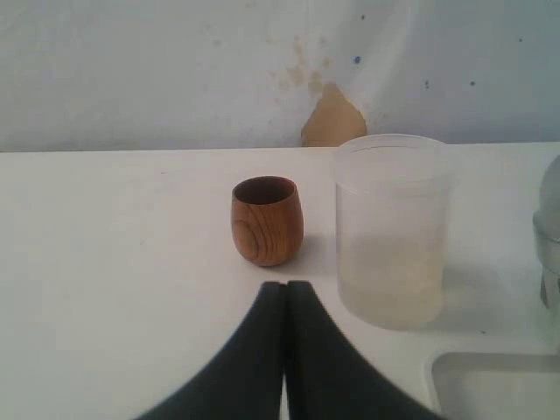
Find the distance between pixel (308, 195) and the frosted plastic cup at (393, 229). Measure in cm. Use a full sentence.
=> Going straight from pixel (308, 195) to the frosted plastic cup at (393, 229) covers 24.9 cm.
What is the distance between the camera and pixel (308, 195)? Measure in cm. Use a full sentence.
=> From the lens, pixel (308, 195) is about 56.6 cm away.
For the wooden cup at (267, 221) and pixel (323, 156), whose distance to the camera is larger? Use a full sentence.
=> Between the wooden cup at (267, 221) and pixel (323, 156), the greater distance from the camera belongs to pixel (323, 156).
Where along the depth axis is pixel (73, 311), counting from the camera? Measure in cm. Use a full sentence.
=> Relative to the camera, pixel (73, 311) sits at a depth of 40.6 cm.
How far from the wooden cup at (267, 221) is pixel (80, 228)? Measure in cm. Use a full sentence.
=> Measured in 3D, the distance from pixel (80, 228) to the wooden cup at (267, 221) is 26.2 cm.
